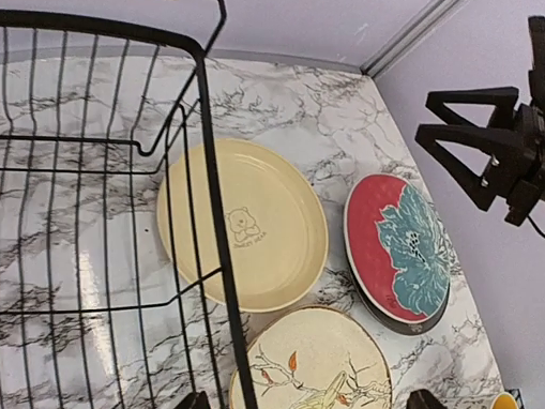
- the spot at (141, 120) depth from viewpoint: 16 in
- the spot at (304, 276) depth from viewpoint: 16 in
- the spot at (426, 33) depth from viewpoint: 24 in
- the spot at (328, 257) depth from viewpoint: 17 in
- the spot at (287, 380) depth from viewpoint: 13 in
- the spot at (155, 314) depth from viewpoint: 13 in
